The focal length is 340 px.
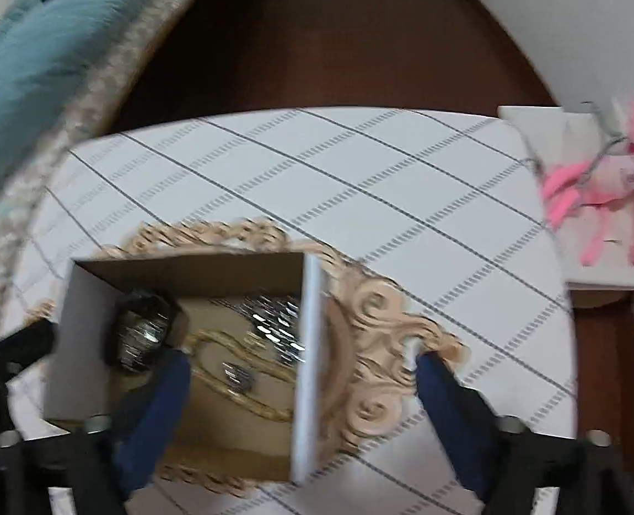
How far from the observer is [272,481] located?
0.13m

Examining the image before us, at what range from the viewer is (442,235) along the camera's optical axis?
0.25 metres

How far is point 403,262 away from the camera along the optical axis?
0.25 m

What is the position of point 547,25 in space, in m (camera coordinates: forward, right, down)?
(0.693, 0.737, -0.732)

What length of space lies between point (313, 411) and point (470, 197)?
21.4cm

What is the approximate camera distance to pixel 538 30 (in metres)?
0.75

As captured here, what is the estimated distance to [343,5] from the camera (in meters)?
1.25

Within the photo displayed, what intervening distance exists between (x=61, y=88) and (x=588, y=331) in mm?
1144

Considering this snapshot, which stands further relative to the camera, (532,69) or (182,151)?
(532,69)

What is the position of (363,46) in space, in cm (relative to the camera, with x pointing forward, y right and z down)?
(108.2, 18.0, -78.4)

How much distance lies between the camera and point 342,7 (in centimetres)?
124.1

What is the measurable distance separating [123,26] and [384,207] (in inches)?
25.33

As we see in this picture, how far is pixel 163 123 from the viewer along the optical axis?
101.2 centimetres

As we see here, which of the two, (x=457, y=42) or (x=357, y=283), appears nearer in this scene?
(x=357, y=283)

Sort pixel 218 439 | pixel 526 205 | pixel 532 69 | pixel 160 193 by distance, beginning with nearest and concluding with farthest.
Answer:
pixel 218 439 < pixel 526 205 < pixel 160 193 < pixel 532 69

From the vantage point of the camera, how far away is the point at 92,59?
426 mm

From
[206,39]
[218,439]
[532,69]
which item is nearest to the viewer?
[218,439]

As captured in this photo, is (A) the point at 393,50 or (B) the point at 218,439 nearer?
(B) the point at 218,439

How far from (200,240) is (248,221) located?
0.04 meters

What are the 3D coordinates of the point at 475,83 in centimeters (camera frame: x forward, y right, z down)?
(95.8, 54.4, -59.2)

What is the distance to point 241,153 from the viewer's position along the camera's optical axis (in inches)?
12.21

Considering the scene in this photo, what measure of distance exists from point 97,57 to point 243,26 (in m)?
1.05

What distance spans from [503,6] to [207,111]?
1.23 m
